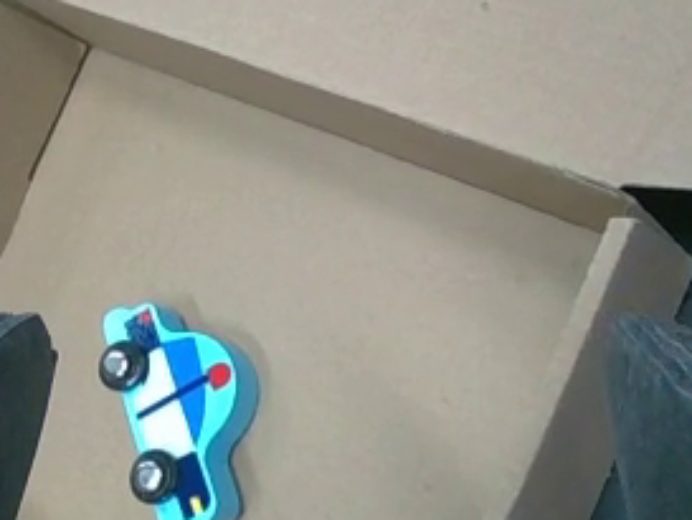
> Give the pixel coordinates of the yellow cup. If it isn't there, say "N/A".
N/A
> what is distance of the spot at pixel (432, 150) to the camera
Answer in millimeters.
~272 mm
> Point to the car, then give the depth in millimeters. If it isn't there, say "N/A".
(173, 422), 317 mm
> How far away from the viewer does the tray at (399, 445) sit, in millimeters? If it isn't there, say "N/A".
~296 mm
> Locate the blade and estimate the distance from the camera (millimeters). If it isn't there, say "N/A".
N/A
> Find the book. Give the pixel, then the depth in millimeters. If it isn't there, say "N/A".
N/A
